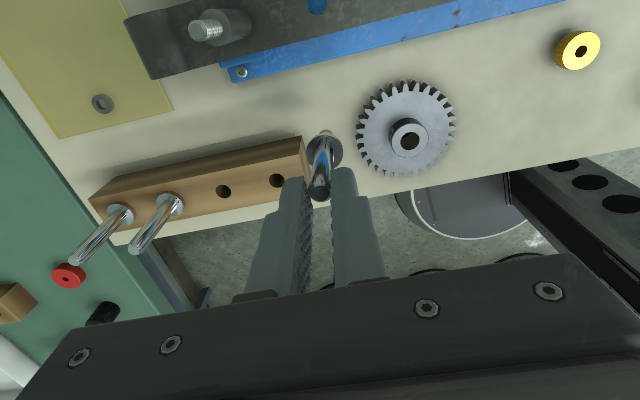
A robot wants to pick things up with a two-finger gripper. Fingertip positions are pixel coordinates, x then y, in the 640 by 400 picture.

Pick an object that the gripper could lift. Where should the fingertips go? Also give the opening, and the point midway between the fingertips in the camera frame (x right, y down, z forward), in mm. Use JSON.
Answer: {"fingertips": [[554, 81], [587, 15]], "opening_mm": 49, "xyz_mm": [204, -122, 257]}

